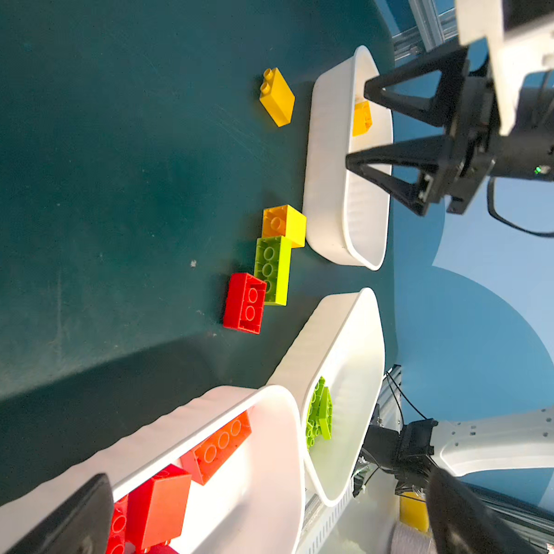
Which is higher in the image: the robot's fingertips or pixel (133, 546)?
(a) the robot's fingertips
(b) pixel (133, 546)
(a)
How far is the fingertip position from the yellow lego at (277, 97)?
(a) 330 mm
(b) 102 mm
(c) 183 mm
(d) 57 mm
(a)
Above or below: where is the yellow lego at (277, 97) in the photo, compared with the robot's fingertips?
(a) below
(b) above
(b)
